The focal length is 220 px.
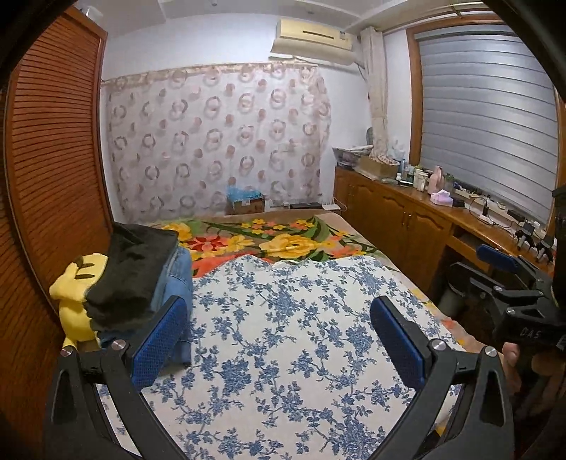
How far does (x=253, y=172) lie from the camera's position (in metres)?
2.05

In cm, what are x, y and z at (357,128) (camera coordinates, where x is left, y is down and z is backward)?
(-86.9, -118.9, -208.0)

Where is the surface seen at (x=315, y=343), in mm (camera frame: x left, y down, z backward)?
(-64, 179, -338)

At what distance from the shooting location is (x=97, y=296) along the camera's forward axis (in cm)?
22.7

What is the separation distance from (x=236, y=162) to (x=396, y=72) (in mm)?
1874

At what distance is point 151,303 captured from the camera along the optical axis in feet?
0.79

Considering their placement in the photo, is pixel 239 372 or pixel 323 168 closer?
pixel 239 372

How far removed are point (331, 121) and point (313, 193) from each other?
809 millimetres

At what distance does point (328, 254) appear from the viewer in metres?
1.06

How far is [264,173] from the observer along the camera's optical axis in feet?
6.79

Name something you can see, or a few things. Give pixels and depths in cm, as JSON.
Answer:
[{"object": "flowered blanket", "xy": [283, 241], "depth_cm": 116.3}, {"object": "blue-flowered sheet", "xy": [283, 335], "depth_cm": 35.3}]

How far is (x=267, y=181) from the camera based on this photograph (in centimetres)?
211.0

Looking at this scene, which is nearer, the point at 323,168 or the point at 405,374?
the point at 405,374

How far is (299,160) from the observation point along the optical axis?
82.44 inches

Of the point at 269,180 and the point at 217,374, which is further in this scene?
the point at 269,180

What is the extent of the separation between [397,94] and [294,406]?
2.37 meters

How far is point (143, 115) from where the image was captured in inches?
60.45

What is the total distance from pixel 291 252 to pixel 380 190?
42.60 inches
